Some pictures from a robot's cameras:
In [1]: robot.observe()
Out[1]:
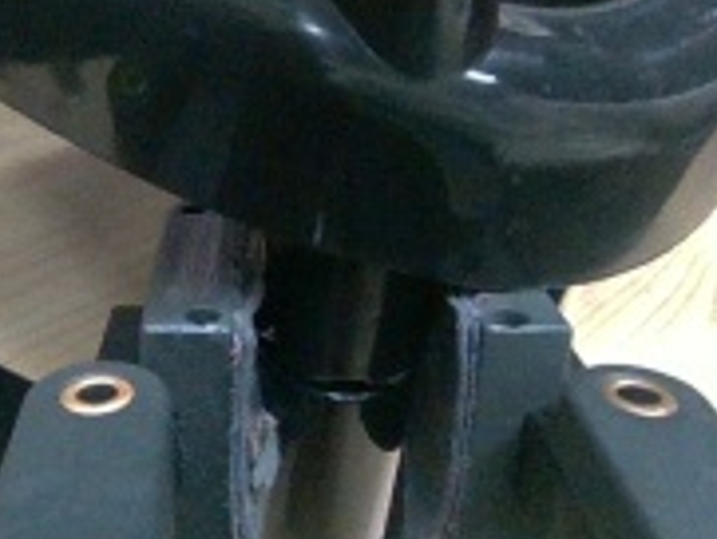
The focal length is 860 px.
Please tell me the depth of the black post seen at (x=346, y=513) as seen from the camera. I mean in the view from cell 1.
approximately 9cm
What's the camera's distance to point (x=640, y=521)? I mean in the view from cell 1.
approximately 7cm
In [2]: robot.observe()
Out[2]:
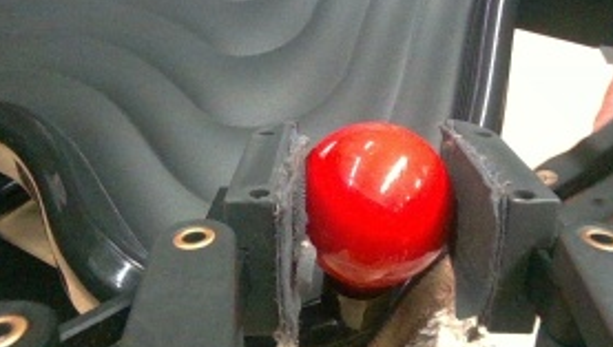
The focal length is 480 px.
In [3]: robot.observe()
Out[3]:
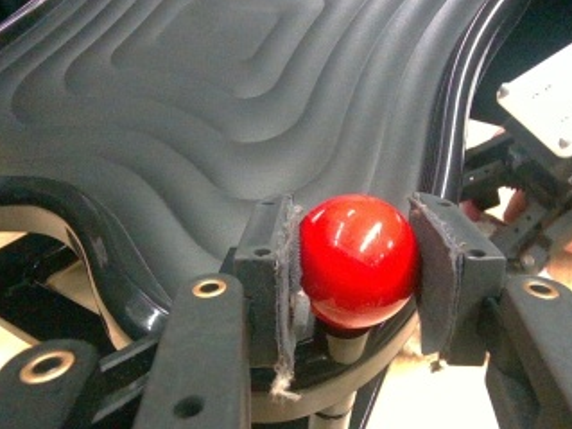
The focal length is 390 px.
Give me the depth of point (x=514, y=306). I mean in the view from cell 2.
approximately 8cm
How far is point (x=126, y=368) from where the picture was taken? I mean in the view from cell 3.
approximately 7cm
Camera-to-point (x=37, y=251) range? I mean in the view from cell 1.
approximately 21cm
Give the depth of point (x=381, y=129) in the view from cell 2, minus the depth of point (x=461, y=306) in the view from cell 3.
3cm
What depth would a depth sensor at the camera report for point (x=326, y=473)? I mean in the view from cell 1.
approximately 9cm
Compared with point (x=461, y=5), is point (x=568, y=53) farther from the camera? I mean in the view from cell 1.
yes
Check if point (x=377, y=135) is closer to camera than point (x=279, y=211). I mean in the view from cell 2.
no
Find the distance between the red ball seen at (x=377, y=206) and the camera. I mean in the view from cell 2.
approximately 9cm
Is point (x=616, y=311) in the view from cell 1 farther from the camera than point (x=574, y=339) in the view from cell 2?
yes
